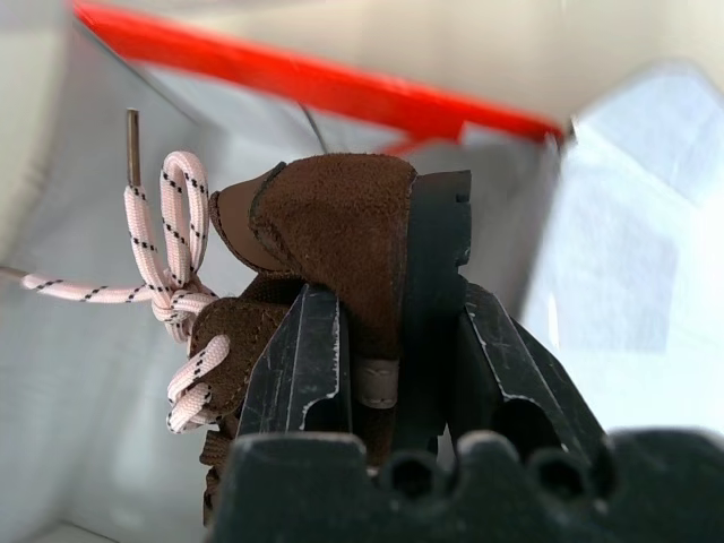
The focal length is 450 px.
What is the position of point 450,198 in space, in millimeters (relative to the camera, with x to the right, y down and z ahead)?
(17, -13, 80)

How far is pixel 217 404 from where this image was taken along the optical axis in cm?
10.2

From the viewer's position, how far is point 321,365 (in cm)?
6.6

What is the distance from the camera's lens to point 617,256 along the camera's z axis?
12.7 cm

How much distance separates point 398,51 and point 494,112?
0.357 feet

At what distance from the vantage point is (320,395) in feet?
0.204

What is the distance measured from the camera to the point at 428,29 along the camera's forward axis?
21.1 cm

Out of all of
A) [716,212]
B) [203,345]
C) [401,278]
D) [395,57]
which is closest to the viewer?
[401,278]

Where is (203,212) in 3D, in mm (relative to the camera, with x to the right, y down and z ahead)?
(-38, -15, 111)

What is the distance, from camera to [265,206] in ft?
0.295

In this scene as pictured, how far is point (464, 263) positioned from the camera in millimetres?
80

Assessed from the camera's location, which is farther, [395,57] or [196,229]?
[395,57]

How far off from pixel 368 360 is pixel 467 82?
17.0cm

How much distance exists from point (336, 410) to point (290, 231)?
37mm

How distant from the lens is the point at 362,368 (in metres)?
0.082

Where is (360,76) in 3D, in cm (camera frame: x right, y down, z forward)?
(0.1, -5.3, 12.0)

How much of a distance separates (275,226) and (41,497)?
0.194m

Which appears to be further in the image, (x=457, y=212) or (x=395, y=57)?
(x=395, y=57)

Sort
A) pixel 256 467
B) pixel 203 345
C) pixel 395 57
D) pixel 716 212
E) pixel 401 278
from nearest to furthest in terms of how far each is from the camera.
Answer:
pixel 256 467, pixel 401 278, pixel 203 345, pixel 716 212, pixel 395 57

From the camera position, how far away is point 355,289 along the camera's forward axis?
8.0 cm

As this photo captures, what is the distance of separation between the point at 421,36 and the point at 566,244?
0.142 metres

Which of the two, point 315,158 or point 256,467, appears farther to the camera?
point 315,158

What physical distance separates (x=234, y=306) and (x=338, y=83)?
6.9 centimetres
